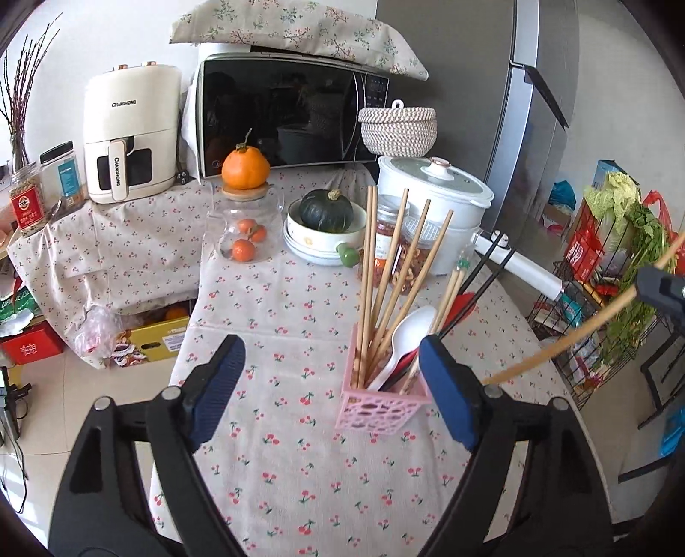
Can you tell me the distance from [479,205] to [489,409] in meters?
0.38

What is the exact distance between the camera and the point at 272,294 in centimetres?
40.0

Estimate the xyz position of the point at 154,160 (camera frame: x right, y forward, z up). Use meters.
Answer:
(-0.363, 0.420, 0.224)

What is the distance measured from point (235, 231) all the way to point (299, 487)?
1.272 feet

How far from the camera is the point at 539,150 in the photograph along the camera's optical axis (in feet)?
1.85

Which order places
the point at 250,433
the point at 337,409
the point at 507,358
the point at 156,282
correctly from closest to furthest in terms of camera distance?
the point at 250,433 → the point at 337,409 → the point at 507,358 → the point at 156,282

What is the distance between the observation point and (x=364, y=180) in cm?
73.6

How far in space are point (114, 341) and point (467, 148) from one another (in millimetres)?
988

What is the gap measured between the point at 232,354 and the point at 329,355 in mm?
248

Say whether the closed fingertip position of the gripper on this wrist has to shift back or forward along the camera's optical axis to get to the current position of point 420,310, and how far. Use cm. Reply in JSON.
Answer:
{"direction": "forward", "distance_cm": 8.9}

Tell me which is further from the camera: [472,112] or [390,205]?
[472,112]

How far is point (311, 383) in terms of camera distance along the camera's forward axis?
293 mm

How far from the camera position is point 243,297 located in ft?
1.26

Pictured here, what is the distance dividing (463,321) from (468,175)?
308 millimetres

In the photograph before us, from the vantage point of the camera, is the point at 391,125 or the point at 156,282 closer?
the point at 391,125

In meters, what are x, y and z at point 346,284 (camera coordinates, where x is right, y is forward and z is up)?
(0.026, 0.442, -0.025)

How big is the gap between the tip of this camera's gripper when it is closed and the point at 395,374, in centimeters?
13.7

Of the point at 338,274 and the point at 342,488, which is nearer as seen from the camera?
the point at 342,488

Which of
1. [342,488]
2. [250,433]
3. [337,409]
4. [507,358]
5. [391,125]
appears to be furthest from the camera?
[391,125]

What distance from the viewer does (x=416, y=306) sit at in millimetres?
421

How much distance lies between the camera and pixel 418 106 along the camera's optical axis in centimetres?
66.2

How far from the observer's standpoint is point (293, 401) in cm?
27.1

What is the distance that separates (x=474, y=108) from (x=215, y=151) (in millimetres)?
639

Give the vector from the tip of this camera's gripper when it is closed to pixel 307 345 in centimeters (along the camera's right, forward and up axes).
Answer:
(-3.1, 20.4, -6.5)

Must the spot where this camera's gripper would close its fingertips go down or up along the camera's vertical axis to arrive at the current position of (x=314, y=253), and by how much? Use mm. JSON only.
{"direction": "up", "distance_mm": 63}

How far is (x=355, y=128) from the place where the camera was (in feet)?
1.89

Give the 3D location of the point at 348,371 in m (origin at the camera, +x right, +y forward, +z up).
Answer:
(0.014, 0.206, -0.084)
